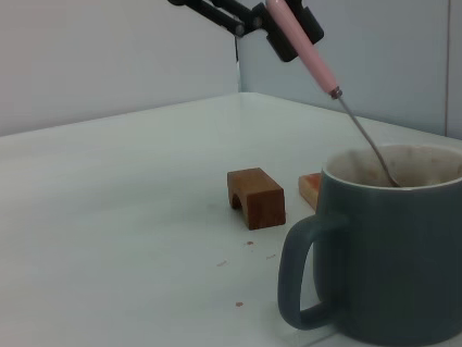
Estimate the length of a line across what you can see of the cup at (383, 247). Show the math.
True size ≈ 11.0 cm
Edge pixels: (383, 147), (383, 344)
Size in pixels = 344 − 147 = 197 px
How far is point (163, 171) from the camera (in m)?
0.664
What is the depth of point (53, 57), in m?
0.868
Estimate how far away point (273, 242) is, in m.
0.481
